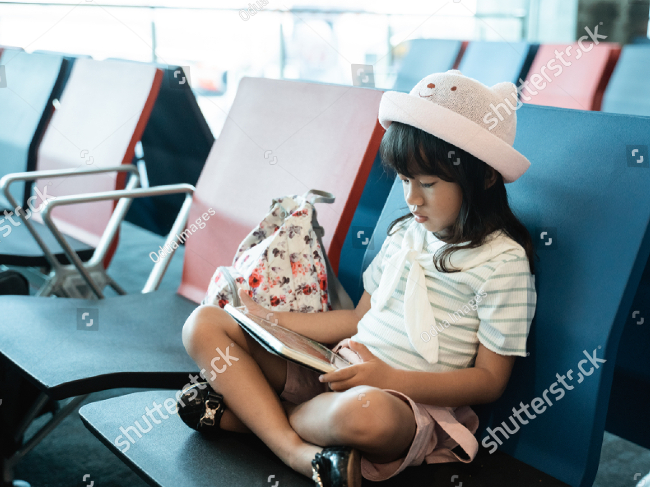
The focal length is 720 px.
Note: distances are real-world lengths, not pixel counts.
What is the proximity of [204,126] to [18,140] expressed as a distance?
82cm

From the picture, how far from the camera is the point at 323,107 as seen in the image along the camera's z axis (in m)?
1.69

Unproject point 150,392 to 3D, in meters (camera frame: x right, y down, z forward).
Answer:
(-0.31, 0.26, 1.27)

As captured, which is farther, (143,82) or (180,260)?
(180,260)

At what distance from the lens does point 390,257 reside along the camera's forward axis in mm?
1274

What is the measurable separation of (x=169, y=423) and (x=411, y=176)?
560 mm

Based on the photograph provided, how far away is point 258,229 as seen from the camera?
144 centimetres

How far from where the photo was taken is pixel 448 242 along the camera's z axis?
1160mm

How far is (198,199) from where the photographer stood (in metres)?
1.92

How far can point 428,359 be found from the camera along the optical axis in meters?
1.11

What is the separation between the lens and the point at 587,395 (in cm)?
100

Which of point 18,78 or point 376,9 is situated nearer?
point 18,78

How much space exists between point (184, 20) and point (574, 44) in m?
2.92

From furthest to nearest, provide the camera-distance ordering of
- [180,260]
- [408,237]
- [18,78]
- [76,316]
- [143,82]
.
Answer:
[180,260]
[18,78]
[143,82]
[76,316]
[408,237]

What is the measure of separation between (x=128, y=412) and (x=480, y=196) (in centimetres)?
68

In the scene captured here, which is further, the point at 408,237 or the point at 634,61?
the point at 634,61

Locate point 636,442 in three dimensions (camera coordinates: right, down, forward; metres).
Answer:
(0.57, 0.36, 1.28)

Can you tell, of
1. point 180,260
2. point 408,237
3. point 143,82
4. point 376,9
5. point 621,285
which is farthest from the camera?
point 376,9

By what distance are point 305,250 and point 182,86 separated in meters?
1.12

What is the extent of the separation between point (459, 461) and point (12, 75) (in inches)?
101

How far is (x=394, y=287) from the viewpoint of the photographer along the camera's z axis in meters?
1.21

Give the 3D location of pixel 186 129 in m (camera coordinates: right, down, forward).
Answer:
(-0.46, -0.38, 2.39)

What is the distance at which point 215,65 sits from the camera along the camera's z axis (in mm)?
7025
